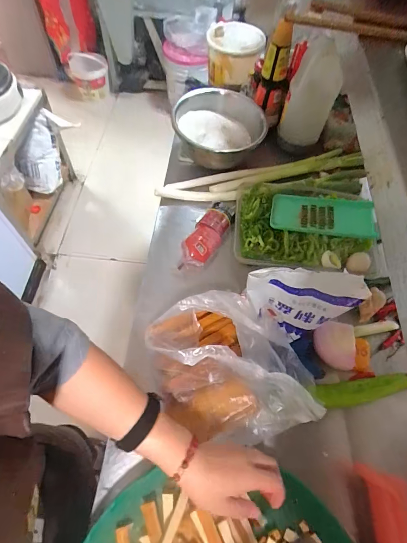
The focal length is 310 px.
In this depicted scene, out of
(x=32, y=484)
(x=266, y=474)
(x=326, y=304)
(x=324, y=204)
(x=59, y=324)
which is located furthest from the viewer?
(x=324, y=204)

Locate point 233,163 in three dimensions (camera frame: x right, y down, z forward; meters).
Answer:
(0.079, -0.288, 0.839)

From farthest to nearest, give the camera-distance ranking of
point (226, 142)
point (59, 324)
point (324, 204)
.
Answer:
point (226, 142)
point (324, 204)
point (59, 324)

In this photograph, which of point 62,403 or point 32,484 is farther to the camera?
point 62,403

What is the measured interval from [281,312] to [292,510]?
27.6 cm

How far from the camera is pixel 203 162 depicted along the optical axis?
840mm

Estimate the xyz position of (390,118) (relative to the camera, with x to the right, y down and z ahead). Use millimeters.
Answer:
(169, -138, 283)

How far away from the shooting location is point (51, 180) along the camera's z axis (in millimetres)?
1621

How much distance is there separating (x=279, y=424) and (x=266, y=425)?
20 millimetres

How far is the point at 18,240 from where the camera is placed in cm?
131.9

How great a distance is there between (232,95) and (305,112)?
0.709 ft

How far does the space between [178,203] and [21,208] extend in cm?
99.8

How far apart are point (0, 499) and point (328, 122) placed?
1.013 metres

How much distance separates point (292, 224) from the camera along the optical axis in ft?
2.389

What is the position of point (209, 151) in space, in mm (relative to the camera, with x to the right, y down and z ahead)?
(14, -302, 787)

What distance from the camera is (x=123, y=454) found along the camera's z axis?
0.499 metres

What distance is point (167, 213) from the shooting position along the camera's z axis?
775 mm

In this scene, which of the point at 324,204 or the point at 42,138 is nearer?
the point at 324,204

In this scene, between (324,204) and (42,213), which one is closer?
(324,204)

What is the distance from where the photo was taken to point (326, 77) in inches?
31.09

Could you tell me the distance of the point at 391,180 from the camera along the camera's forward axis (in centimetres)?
25.2

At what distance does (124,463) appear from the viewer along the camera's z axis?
49.6cm

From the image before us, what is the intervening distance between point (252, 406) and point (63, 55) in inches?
99.83
